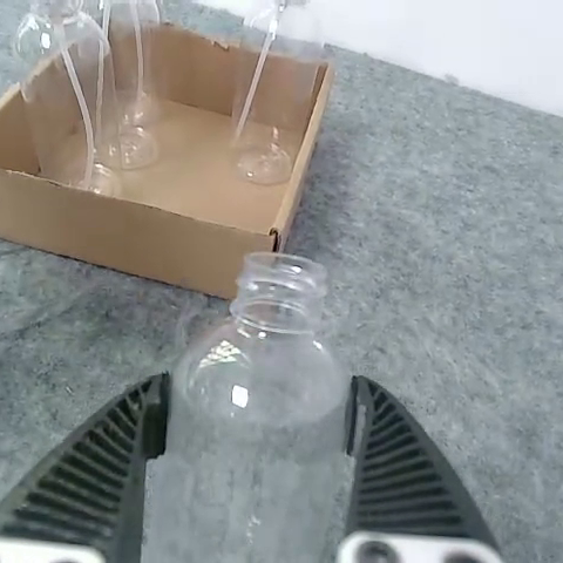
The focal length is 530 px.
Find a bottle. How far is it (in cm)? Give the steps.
Location: (238, 409)
Endpoints: (171, 404), (343, 421)
Span in the image = sqrt((343 - 171)**2 + (421 - 404)**2) = 173 px
True span ~ 4.1 cm
Depth = focal length * true span / span in the image = 530 * 4.1 / 173 = 12.6 cm
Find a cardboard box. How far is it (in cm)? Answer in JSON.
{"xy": [183, 223], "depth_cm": 24.3}
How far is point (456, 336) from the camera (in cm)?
27.3
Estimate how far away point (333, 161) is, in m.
0.34
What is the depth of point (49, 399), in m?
0.23
